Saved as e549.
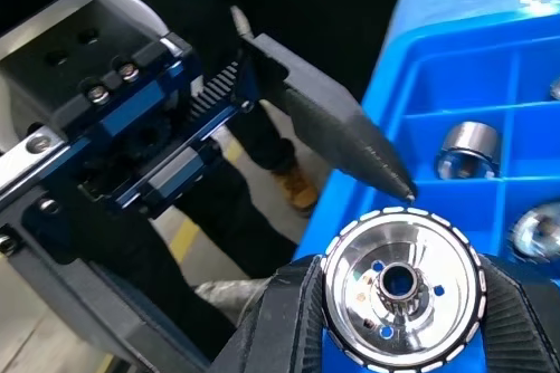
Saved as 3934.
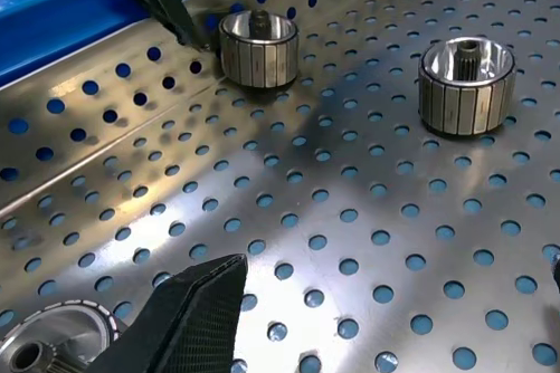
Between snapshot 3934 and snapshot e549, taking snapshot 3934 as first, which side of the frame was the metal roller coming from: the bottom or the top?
the top
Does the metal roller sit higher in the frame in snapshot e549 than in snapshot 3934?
no
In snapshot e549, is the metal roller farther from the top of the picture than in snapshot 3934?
yes
